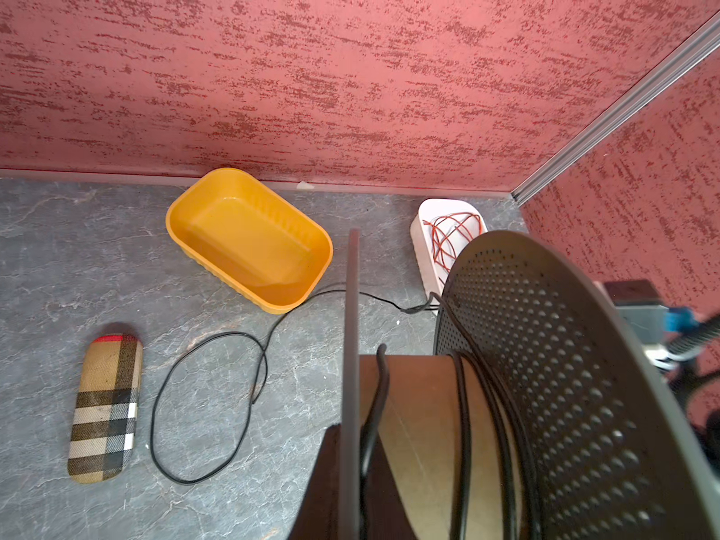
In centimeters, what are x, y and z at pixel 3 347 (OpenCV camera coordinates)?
(-45.3, 9.2, 37.1)

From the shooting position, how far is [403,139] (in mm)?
604

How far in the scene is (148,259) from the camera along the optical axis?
47.0cm

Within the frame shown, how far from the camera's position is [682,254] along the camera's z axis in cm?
60.3

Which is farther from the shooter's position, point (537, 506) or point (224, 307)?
point (224, 307)

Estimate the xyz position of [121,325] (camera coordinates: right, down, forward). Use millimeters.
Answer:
(-342, 74, 424)

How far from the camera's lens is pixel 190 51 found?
37.9cm

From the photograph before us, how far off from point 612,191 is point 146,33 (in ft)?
2.944

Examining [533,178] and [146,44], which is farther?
[533,178]

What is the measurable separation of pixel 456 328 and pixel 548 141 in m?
0.753

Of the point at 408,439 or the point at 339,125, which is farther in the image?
the point at 339,125

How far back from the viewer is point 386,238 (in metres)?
0.651

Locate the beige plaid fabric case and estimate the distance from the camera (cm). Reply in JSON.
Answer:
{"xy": [105, 406], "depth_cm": 35.6}

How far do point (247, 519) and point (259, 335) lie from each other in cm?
22.5

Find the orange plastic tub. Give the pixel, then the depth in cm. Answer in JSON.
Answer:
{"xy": [244, 238], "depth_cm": 53.6}

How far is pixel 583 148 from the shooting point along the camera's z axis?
2.419 feet

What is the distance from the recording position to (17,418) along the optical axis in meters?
0.351

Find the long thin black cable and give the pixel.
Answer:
(153, 430)

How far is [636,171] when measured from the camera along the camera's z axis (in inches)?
26.02

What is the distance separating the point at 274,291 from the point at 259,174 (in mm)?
236
